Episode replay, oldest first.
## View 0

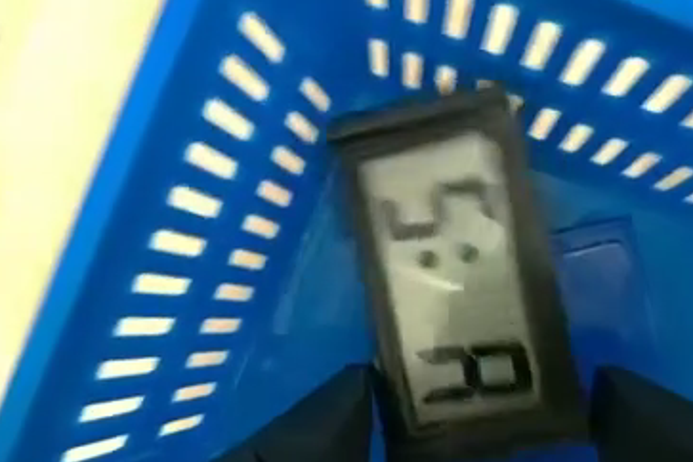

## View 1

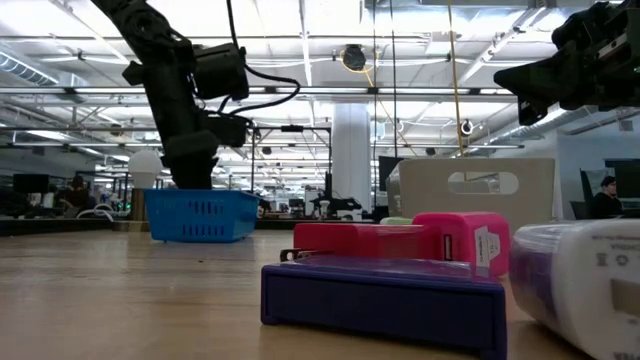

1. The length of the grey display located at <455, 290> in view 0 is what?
61 mm end to end.
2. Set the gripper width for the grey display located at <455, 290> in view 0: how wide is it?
Maybe 32 mm.
